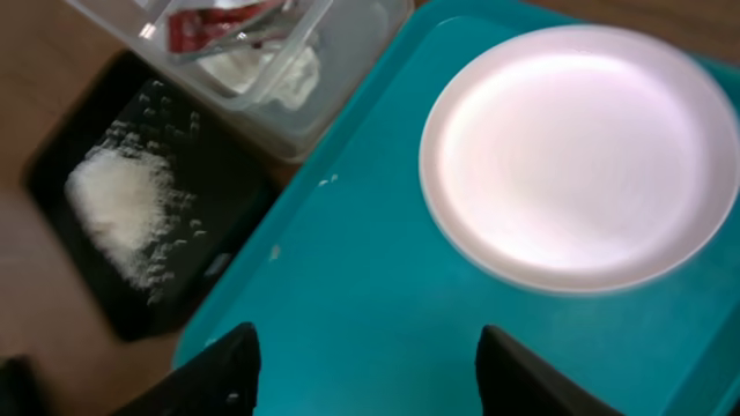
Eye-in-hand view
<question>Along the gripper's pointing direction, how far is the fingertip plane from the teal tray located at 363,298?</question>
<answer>15.8 centimeters.</answer>
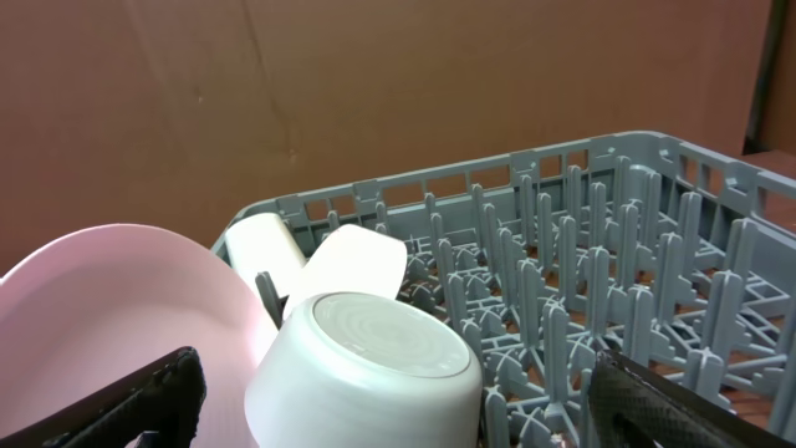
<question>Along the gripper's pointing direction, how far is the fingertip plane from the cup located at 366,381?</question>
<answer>4.6 centimeters.</answer>
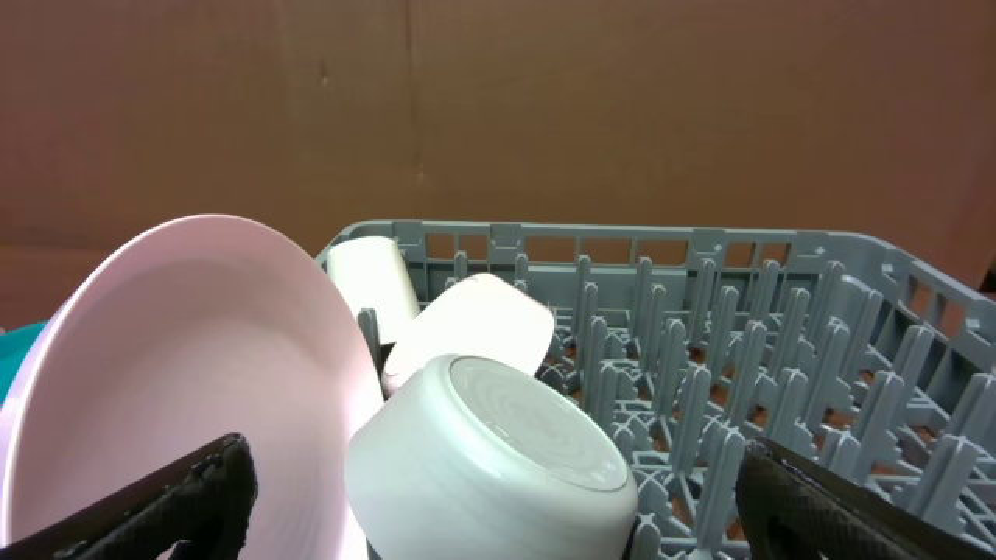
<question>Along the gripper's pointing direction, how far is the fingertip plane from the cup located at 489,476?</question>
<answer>4.6 centimeters.</answer>
